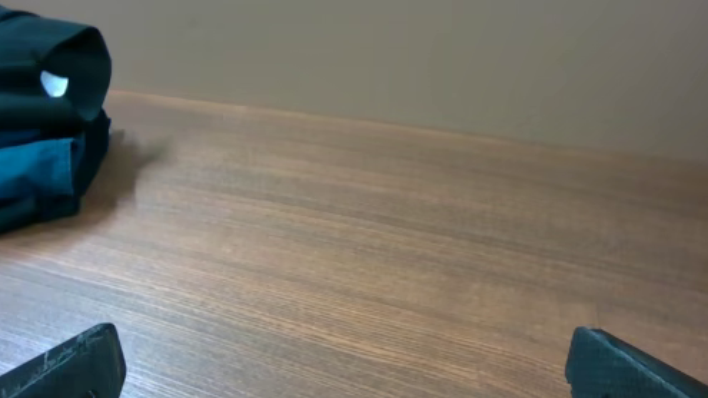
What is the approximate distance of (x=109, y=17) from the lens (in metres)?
0.686

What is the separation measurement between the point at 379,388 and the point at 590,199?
314mm

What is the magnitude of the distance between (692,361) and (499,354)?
0.422ft

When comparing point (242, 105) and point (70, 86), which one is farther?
point (242, 105)

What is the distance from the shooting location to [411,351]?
0.319m

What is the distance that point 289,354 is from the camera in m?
0.317

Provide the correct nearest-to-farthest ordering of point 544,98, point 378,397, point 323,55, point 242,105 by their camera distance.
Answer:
point 378,397, point 544,98, point 323,55, point 242,105

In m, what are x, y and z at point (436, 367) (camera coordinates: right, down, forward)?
(0.055, 0.110, 0.308)

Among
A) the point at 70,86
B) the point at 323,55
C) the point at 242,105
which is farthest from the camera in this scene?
the point at 242,105

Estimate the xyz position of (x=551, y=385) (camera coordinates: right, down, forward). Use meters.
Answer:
(0.125, 0.118, 0.296)

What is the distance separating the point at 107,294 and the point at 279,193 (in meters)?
0.186

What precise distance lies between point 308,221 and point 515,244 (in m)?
0.191

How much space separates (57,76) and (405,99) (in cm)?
40.3

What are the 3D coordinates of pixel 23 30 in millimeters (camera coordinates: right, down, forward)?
(-346, -176, 476)

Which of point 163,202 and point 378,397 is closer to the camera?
point 378,397

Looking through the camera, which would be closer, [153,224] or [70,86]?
[153,224]

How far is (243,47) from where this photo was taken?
645 mm

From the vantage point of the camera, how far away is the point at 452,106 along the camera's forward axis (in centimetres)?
60.1

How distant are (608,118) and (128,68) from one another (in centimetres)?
69.7

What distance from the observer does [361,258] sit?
15.77 inches

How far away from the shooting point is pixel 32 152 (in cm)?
41.6

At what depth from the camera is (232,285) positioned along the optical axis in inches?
14.63

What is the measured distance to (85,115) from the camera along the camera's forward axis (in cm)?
47.3
